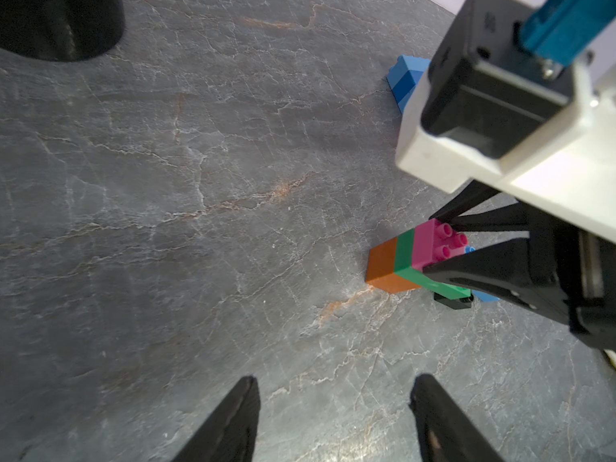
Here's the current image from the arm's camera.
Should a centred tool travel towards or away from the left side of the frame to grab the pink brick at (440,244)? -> Away from.
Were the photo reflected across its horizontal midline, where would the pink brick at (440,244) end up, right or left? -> Right.
